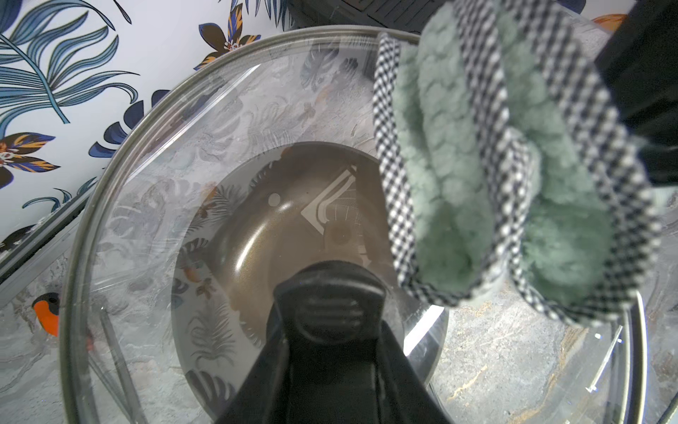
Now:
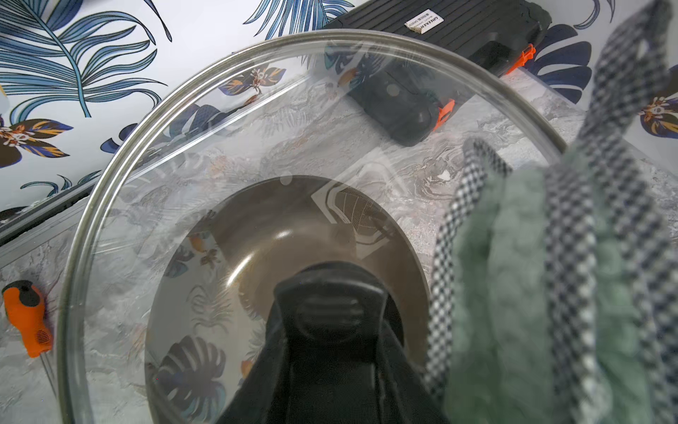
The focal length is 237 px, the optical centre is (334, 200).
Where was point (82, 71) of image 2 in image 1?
[46, 74]
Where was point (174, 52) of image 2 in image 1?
[137, 36]
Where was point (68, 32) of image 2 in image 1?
[18, 31]
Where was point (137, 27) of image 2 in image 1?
[89, 12]
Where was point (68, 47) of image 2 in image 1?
[23, 48]
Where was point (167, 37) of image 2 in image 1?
[125, 19]
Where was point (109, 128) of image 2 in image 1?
[92, 131]
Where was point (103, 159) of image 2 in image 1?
[95, 164]
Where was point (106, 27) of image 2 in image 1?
[57, 18]
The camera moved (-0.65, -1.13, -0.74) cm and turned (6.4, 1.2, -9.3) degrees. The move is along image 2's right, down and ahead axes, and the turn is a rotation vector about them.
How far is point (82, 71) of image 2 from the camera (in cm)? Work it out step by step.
Same point in image 1: (46, 74)
Lens distortion: small, but non-square pixels can throw off triangulation
Depth by eye ~ 31.3 cm
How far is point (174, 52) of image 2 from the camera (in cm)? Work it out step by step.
Same point in image 1: (137, 36)
Lens distortion: small, but non-square pixels can throw off triangulation
Depth by eye ~ 35.8 cm
